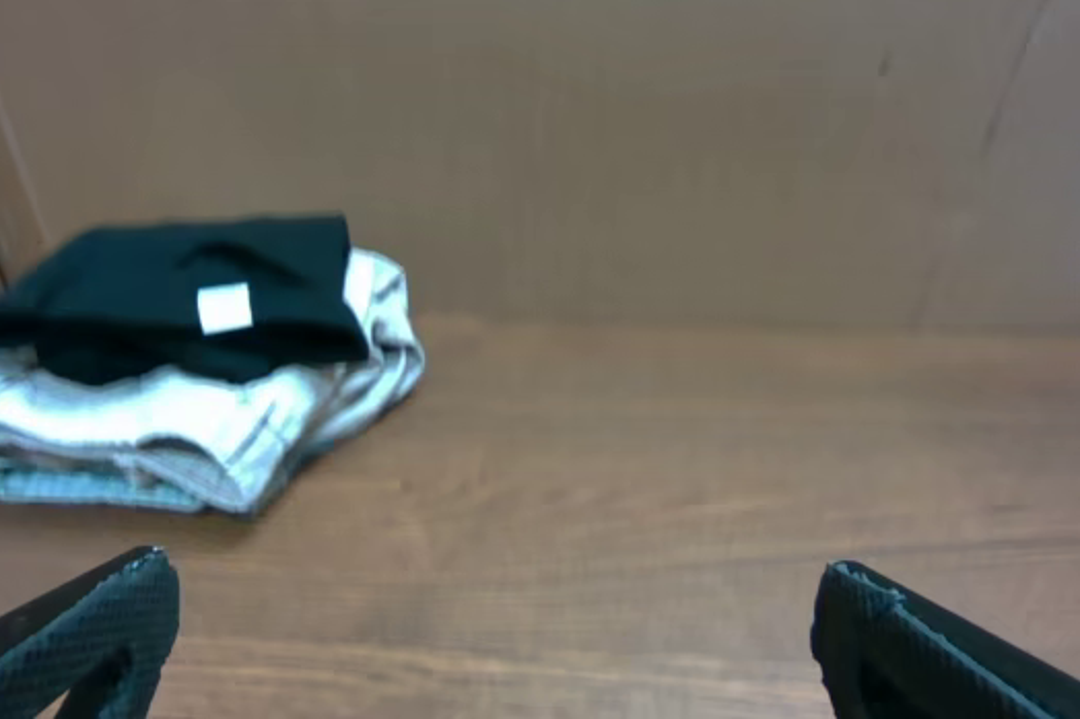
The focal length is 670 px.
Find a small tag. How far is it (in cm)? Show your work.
Position in the image: (221, 299)
Edge pixels: (198, 312), (251, 304)
Size in the image = √((251 - 198)² + (312 - 304)²) = 54 px
True size ≈ 2.8 cm
Distance = focal length × true size / size in the image = 670 × 2.8 / 54 = 34.7 cm
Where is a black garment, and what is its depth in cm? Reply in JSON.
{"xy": [97, 307], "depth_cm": 34.1}
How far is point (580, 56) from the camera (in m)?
0.511
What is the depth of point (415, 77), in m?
0.524
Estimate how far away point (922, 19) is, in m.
0.487
